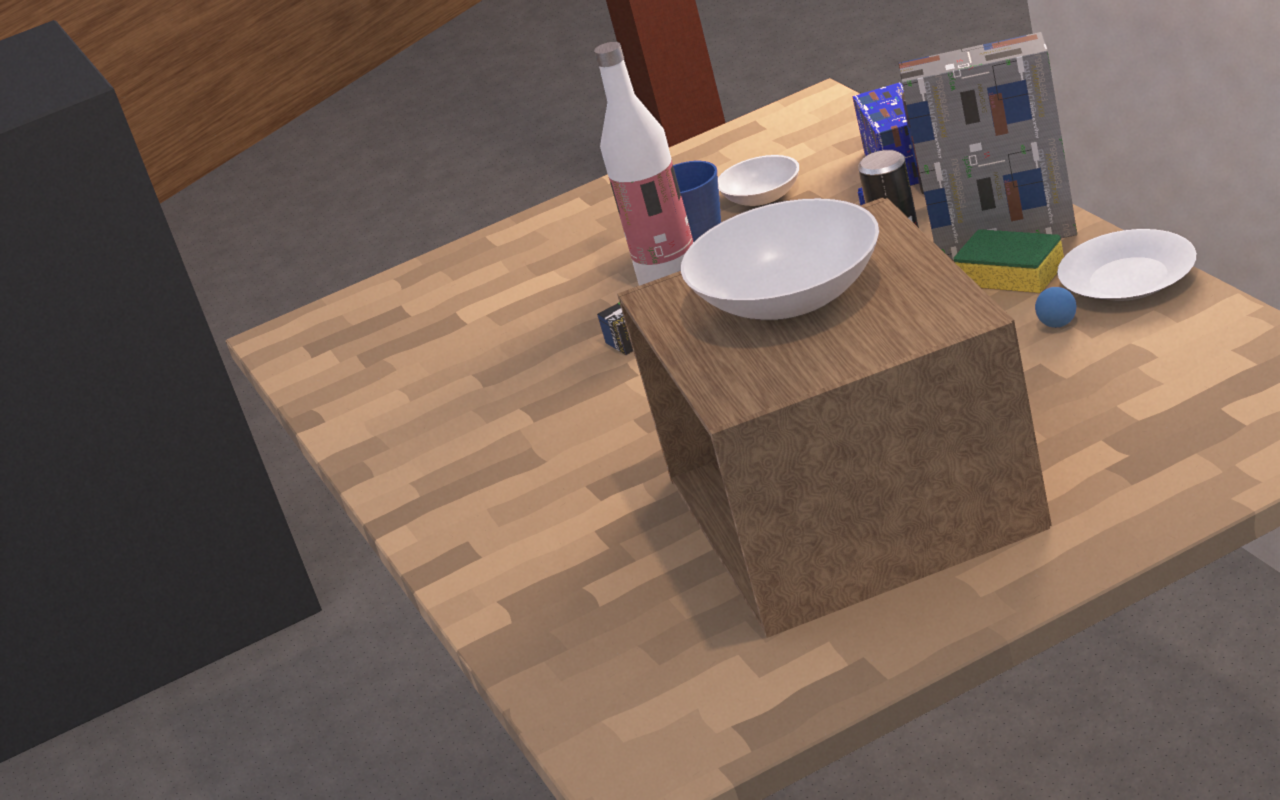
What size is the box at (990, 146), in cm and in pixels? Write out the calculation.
Actual size ≈ 21.3 cm
Edges: (970, 47), (1007, 230)
Apparent size = √((1007 − 970)² + (230 − 47)²) = 187 px
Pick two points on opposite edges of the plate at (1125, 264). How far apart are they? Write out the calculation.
Actual size ≈ 14.4 cm
Edges: (1059, 277), (1195, 252)
Apparent size = √((1195 − 1059)² + (277 − 252)²) = 138 px
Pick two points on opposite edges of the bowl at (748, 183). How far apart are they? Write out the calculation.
Actual size ≈ 10.0 cm
Edges: (719, 189), (797, 173)
Apparent size = √((797 − 719)² + (189 − 173)²) = 80 px
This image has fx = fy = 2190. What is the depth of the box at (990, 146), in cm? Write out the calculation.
Depth = focal length × actual size ÷ apparent size = 2190 × 21.3 ÷ 187 = 249.4 cm
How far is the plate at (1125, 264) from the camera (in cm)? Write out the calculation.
Depth = focal length × actual size ÷ apparent size = 2190 × 14.4 ÷ 138 = 228.5 cm
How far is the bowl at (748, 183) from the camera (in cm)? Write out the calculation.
Depth = focal length × actual size ÷ apparent size = 2190 × 10.0 ÷ 80 = 273.8 cm
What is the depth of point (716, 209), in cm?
265.6
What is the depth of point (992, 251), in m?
2.401
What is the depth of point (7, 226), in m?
3.190
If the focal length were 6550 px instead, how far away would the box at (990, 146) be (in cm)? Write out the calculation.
Depth = focal length × actual size ÷ apparent size = 6550 × 21.3 ÷ 187 = 746.1 cm
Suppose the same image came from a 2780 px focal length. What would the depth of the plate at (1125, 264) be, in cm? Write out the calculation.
Depth = focal length × actual size ÷ apparent size = 2780 × 14.4 ÷ 138 = 290.1 cm
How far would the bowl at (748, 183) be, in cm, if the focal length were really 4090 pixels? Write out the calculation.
Depth = focal length × actual size ÷ apparent size = 4090 × 10.0 ÷ 80 = 511.2 cm
